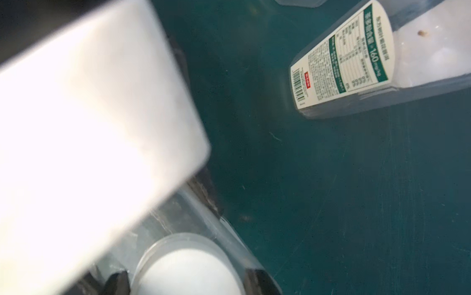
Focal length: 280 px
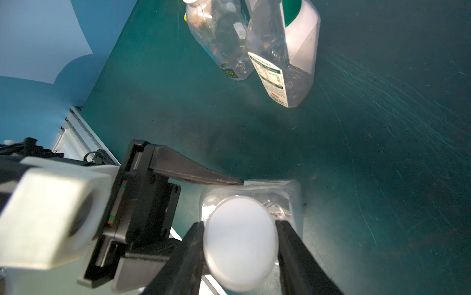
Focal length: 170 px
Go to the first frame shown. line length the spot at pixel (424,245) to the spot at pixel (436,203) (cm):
3.8
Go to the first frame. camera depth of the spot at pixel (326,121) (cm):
29.0
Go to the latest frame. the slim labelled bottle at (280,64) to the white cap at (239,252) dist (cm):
14.7
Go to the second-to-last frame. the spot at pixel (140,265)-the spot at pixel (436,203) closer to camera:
spot at pixel (140,265)
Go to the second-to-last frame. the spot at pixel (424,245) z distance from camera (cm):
30.7
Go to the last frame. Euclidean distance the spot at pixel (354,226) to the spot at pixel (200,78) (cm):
34.4
